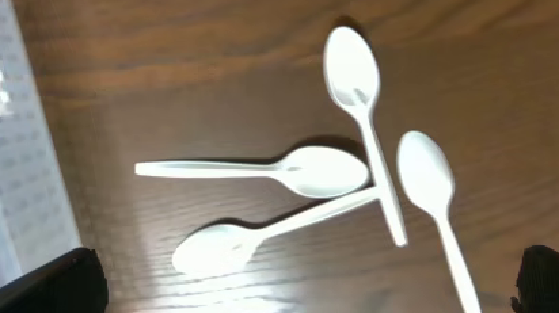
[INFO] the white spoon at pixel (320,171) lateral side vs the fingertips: Right
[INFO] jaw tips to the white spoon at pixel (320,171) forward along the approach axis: 8.2 inches
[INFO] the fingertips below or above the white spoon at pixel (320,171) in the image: Below
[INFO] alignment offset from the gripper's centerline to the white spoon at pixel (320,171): Right 0.5 inches, down 3.8 inches
